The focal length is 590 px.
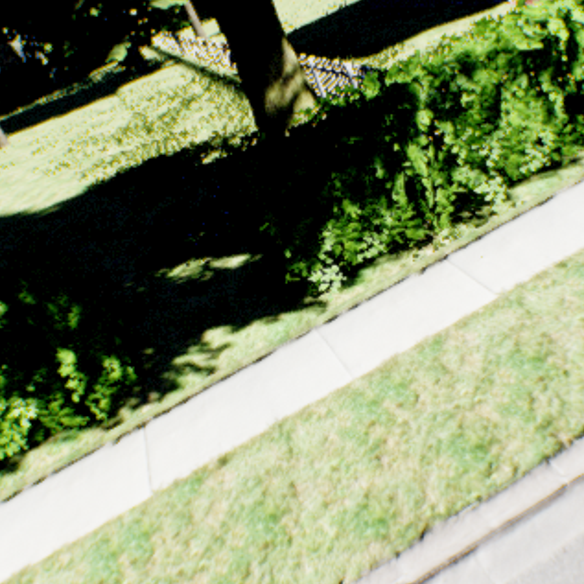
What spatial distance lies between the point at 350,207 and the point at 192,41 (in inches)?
1121

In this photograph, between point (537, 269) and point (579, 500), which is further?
point (537, 269)

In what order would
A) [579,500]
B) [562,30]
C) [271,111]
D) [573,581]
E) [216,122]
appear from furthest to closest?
1. [216,122]
2. [271,111]
3. [562,30]
4. [579,500]
5. [573,581]

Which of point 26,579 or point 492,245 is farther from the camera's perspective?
point 492,245

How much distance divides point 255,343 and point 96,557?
2.92 meters

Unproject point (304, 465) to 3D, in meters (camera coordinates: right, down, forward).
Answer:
(0.13, 1.53, 5.30)

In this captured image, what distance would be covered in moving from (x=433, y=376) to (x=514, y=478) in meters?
1.36

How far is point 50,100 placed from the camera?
48.2 metres

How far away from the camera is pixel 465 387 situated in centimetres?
526

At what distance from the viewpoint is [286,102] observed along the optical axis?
793cm

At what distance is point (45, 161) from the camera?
2478 centimetres

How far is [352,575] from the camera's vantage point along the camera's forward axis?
4.27 metres

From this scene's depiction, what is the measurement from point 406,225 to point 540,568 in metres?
4.58

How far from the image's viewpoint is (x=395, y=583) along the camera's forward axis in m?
4.11

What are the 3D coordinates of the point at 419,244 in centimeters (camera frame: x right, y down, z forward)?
(170, -65, 768)

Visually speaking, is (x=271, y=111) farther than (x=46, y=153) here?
No

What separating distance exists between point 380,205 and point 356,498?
3.67 meters

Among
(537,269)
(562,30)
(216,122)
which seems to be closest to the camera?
(537,269)

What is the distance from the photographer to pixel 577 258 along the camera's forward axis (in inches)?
239

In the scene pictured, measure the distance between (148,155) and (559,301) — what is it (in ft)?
48.7

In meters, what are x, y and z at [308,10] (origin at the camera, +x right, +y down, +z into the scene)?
(1.06, -16.42, 33.68)

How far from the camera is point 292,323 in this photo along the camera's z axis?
7.46m

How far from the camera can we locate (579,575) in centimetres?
373
